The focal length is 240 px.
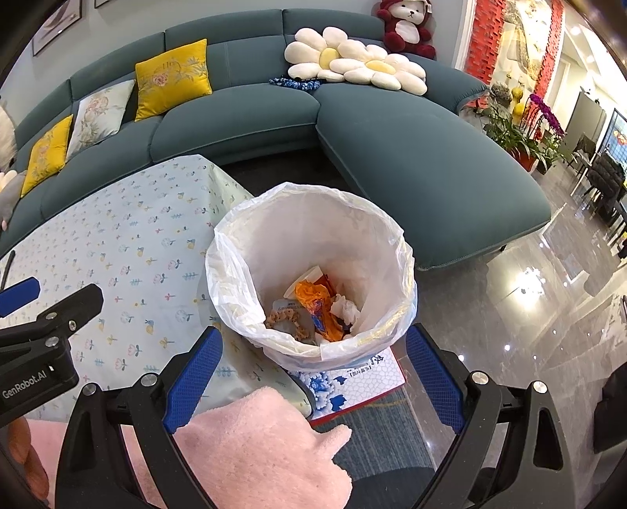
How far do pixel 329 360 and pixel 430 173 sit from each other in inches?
20.09

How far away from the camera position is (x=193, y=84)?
0.82m

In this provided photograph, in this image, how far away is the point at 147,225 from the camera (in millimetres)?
348

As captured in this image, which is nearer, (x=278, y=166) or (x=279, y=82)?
(x=279, y=82)

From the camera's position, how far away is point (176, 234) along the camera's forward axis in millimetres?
336

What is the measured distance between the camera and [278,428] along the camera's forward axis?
0.558ft

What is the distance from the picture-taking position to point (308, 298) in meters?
0.39

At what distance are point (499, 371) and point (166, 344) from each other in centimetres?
96.3

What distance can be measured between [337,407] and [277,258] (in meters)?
0.31

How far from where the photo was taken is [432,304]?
30.29 inches

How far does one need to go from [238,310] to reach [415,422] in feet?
2.09

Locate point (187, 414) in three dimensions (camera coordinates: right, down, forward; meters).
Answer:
(-0.048, 0.056, 0.069)

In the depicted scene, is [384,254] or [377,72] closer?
[384,254]

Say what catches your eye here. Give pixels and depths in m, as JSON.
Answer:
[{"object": "bin", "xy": [313, 274], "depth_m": 0.465}]

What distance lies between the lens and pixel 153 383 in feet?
0.21

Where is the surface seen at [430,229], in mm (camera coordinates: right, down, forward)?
(243, -71, 471)

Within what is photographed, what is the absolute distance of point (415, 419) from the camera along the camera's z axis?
1.815ft

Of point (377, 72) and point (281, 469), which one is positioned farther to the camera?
point (377, 72)
